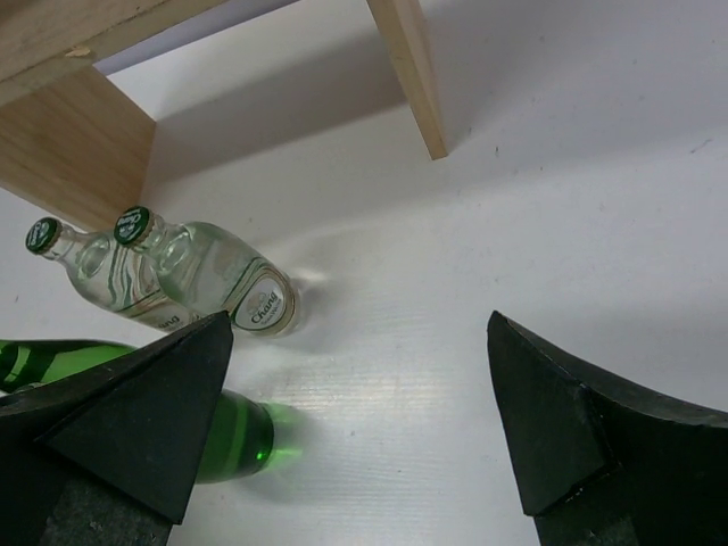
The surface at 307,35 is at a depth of 55.9 cm.
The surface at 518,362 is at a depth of 11.7 cm.
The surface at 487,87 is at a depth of 42.2 cm.
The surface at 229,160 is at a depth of 51.8 cm.
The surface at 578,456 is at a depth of 8.2 cm.
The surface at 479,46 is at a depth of 44.6 cm.
